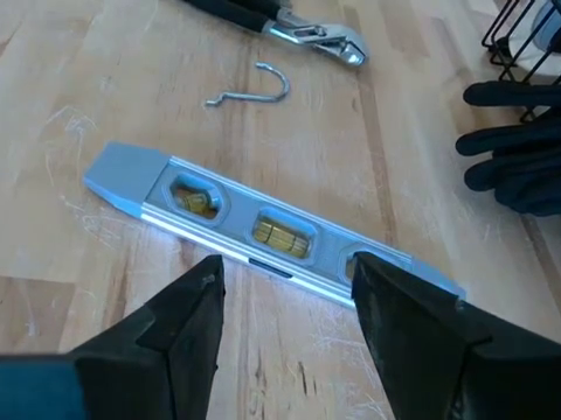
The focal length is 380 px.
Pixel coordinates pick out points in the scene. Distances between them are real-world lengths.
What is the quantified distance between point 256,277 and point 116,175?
0.096 metres

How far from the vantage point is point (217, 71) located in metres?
0.289

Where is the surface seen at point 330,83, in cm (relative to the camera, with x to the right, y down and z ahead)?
(4.1, -10.6, 32.0)

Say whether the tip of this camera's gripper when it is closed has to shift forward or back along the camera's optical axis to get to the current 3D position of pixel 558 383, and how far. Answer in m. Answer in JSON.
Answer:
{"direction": "back", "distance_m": 0.064}

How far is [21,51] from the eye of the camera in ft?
0.798

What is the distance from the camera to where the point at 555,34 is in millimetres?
329

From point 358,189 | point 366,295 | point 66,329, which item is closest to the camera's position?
point 366,295

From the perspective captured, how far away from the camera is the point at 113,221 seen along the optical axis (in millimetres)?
201

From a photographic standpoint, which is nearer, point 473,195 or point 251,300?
point 251,300

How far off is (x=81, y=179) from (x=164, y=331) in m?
0.180

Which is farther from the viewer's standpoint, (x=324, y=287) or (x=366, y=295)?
(x=324, y=287)

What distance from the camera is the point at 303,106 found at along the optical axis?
295mm

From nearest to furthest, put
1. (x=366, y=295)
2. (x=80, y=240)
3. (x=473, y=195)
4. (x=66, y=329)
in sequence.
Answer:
1. (x=366, y=295)
2. (x=66, y=329)
3. (x=80, y=240)
4. (x=473, y=195)

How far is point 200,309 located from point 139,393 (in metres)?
0.028

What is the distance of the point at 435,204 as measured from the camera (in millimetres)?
280

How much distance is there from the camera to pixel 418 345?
0.244 feet

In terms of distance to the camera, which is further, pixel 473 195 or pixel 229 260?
pixel 473 195

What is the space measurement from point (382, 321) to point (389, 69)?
31.9 cm

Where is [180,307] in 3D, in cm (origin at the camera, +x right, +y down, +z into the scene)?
(-1.9, 1.8, 7.0)

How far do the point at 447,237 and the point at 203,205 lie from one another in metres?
0.167

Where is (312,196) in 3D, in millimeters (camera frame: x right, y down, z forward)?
(21, -9, 251)

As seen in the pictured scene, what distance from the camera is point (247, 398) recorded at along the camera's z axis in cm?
17.6

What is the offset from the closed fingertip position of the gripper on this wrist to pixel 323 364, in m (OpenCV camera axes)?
(0.020, 0.062, 0.086)

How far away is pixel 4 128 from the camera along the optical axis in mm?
210

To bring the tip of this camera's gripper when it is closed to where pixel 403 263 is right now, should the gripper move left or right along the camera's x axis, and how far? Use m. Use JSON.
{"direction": "right", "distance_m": 0.069}

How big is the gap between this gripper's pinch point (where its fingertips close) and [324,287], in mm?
102

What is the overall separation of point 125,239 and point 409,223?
0.183 metres
